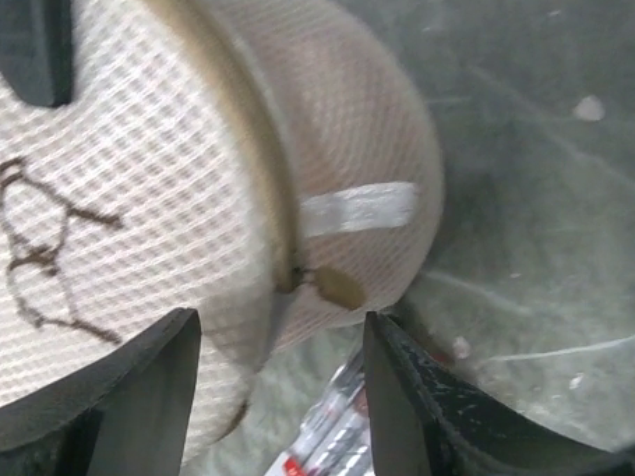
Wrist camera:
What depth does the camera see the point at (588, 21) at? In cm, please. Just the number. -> 23.5
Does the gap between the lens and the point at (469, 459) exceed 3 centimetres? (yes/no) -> yes
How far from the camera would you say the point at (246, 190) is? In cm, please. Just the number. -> 14.3
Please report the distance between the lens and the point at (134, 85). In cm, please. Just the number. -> 14.4
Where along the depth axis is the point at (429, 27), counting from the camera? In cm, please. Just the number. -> 27.7
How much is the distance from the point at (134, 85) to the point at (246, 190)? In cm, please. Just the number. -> 3.7
